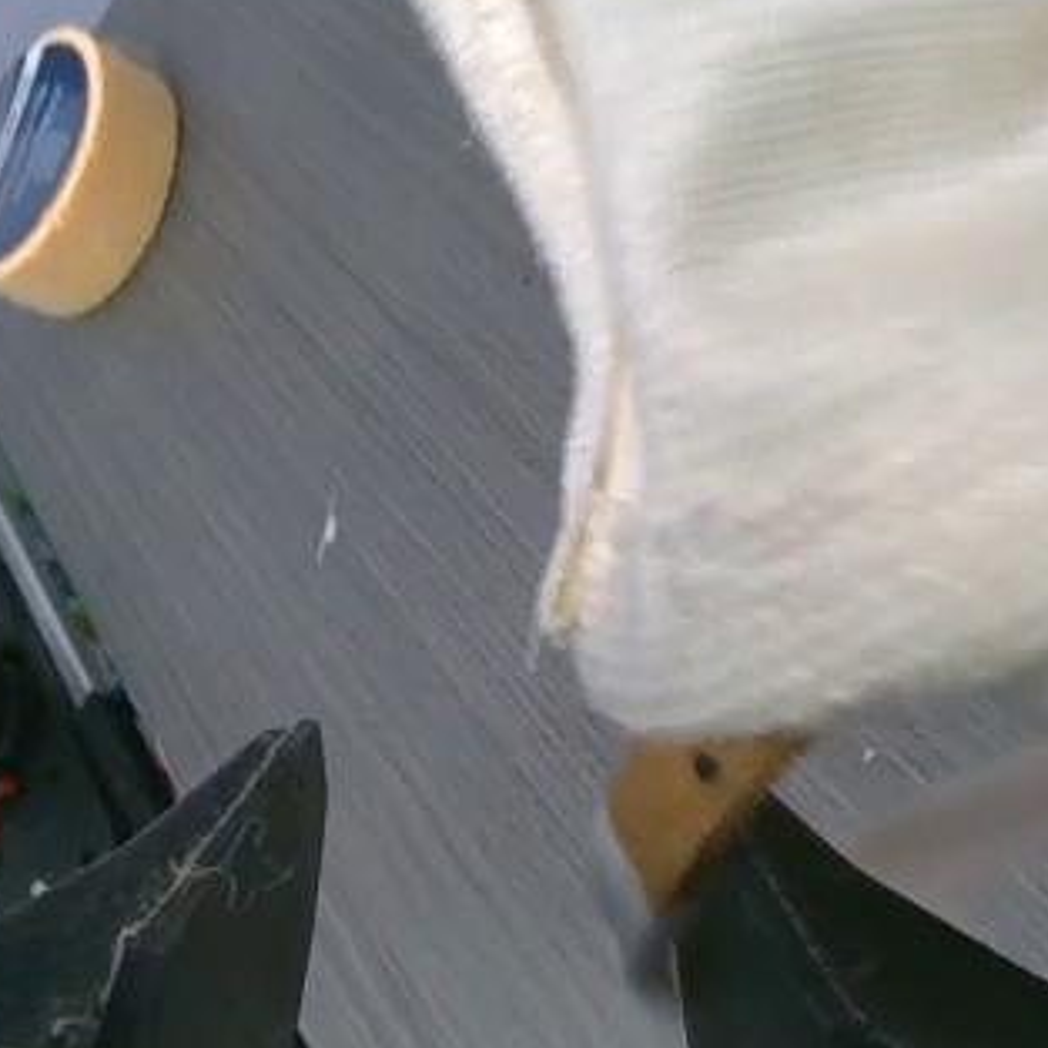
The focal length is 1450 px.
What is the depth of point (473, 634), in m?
0.396
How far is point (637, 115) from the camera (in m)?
0.084
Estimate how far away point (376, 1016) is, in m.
0.388
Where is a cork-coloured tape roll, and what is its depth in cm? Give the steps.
Location: (71, 142)
Endpoints: (7, 295), (126, 59)
Apparent size = sqrt((126 - 7)**2 + (295 - 59)**2) = 264 px
Real size ~ 10.0 cm
Depth = focal length * real size / apparent size = 1450 * 10.0 / 264 = 54.9 cm
